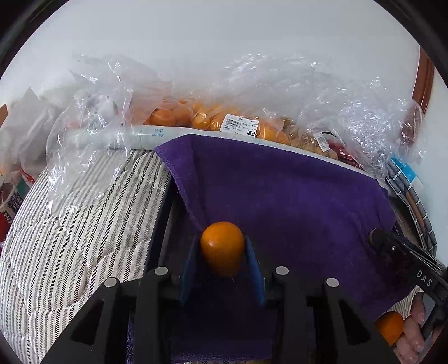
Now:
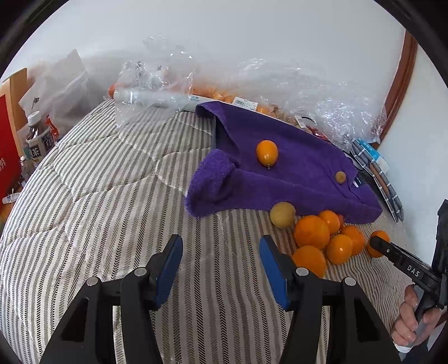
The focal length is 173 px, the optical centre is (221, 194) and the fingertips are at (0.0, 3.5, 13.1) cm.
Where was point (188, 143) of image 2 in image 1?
[135, 229]
